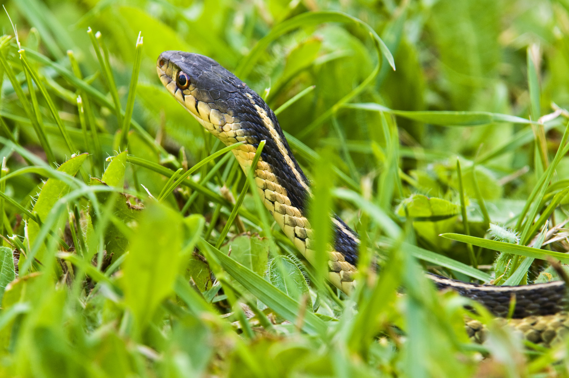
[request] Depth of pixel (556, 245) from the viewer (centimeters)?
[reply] 16.1 cm
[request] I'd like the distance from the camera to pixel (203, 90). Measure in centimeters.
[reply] 17.5 cm
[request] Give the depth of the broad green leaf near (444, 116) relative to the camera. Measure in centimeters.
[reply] 18.0 cm
